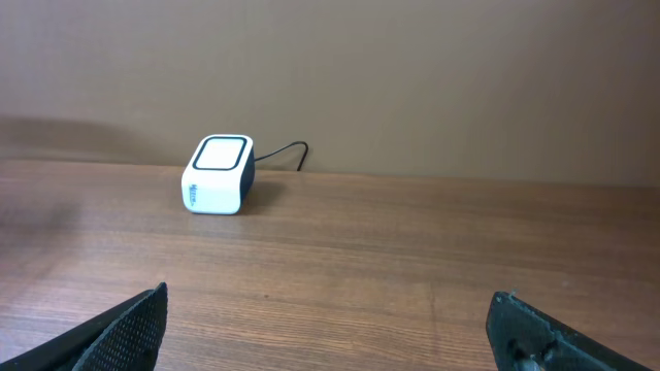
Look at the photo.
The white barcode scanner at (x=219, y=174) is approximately 10 cm in width.
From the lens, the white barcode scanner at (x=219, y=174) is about 48 cm away.
